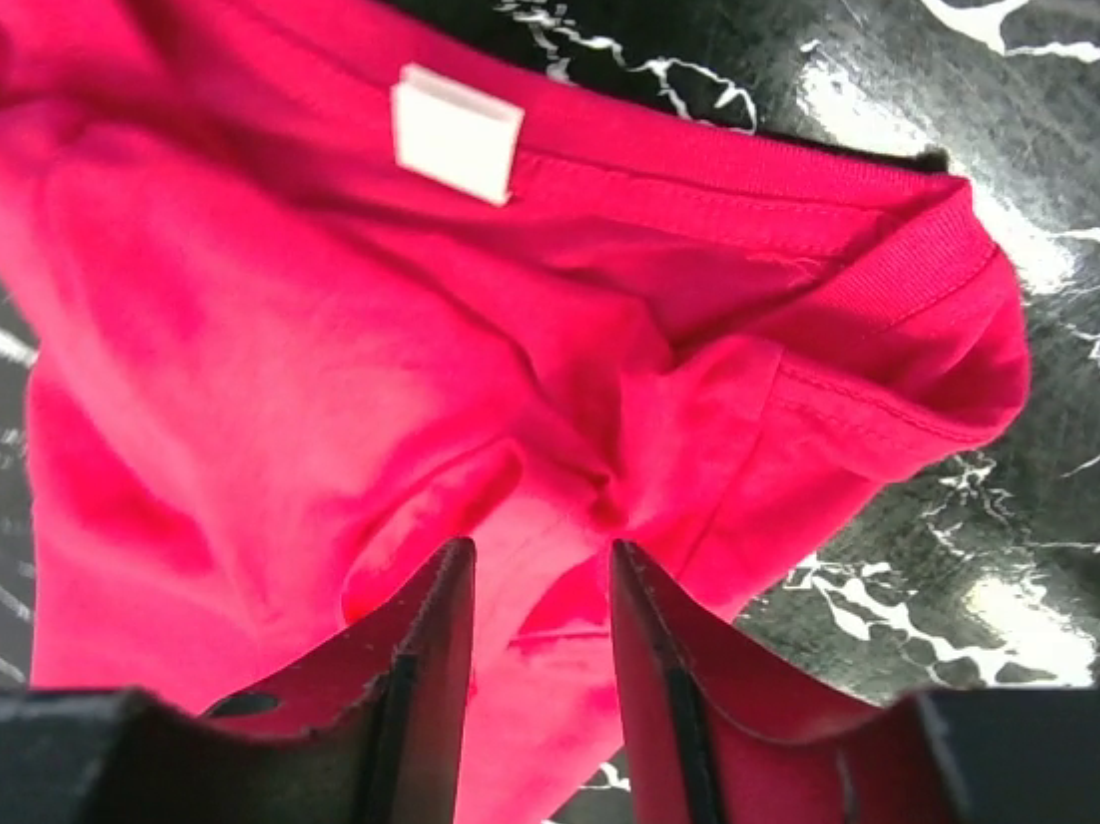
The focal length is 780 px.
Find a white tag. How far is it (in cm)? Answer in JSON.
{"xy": [454, 132], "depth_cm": 16.1}
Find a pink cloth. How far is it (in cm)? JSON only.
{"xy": [322, 366], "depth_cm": 20.6}
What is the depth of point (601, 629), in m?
0.23
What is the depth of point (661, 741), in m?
0.09
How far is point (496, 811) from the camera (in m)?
0.32
